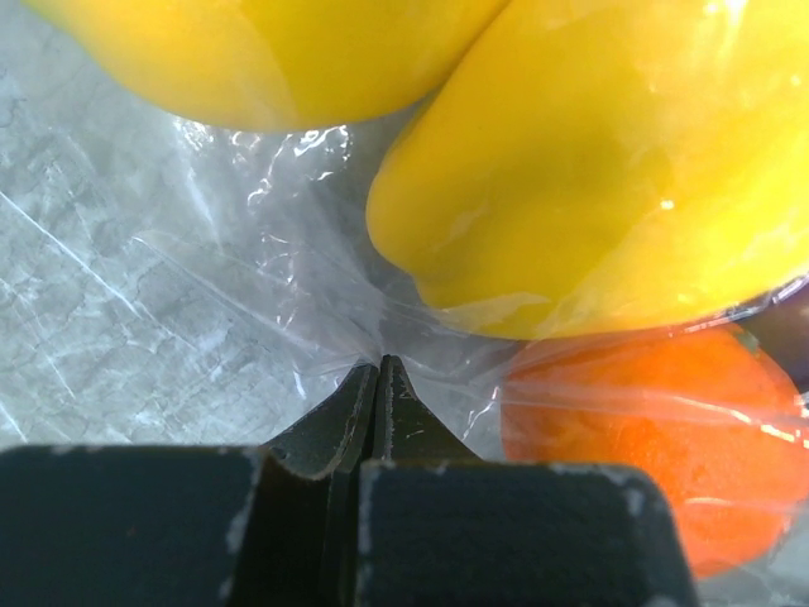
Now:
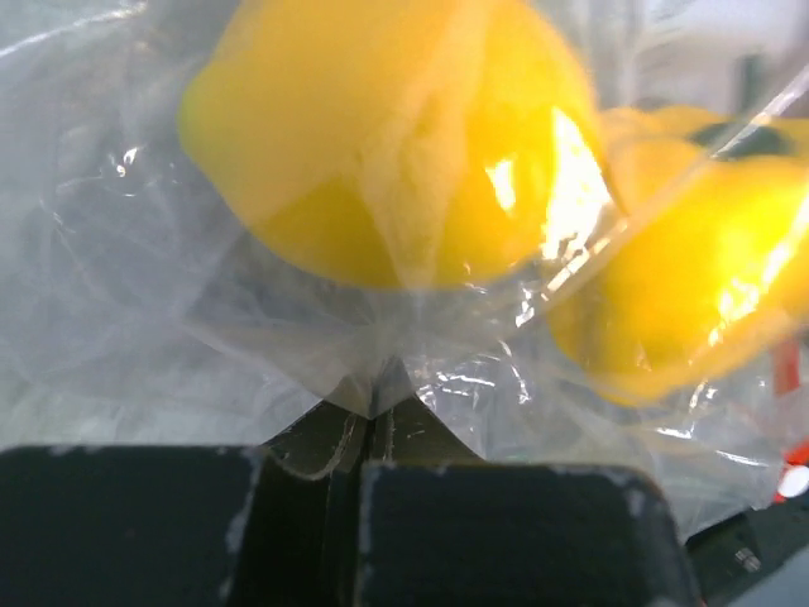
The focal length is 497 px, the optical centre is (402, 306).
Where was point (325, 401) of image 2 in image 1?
on the gripper
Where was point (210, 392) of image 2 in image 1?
[246, 401]
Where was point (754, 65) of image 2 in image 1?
out of view
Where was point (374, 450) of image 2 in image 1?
on the gripper
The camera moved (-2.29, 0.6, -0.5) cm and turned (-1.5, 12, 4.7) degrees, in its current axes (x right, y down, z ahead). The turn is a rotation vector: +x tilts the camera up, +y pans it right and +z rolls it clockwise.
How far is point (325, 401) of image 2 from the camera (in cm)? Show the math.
In image 1: it moves with the camera, so can't triangulate
Estimated depth ≈ 10.4 cm
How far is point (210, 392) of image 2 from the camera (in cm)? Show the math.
In image 1: (246, 401)
Lens distortion: small
Without the rotation = (246, 401) rotated by (1.5, -12, -4.7) degrees = (132, 414)
Shift in x = 132 - 210 = -78 px
Pixels from centre = 132 - 402 = -270 px
Depth = (focal length · move right - pixels from centre · move ahead) / shift = (497 · (-2.29) - (-270) · (-0.5)) / (-78) = (-1138.13 - 135) / (-78) = -1273.13 / (-78) = 16.3 cm
